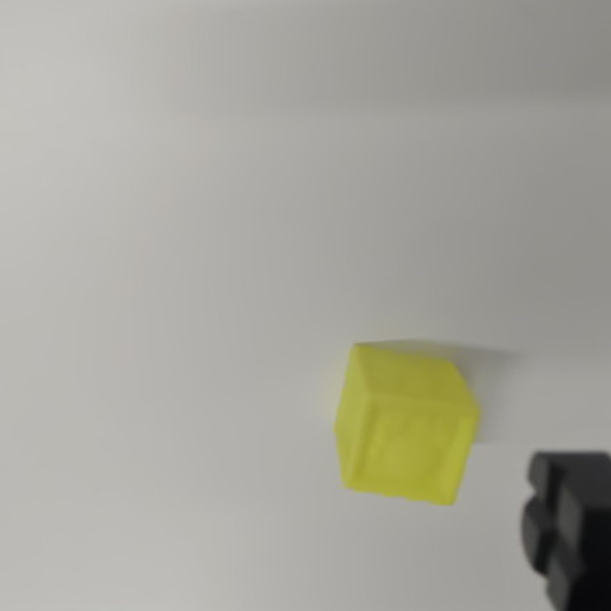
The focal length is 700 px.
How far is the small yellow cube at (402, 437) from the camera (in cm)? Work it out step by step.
Actual size ~ 7.6 cm
Opposite edges: (391, 496), (420, 352)
Size in pixels = sqrt((420 - 391)**2 + (496 - 352)**2) = 147 px
Distance from the camera = focal length * actual size / size in pixels = 700 * 7.6 / 147 = 36.2 cm
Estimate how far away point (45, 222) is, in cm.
35.8
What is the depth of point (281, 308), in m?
0.372
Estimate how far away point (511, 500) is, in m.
0.406
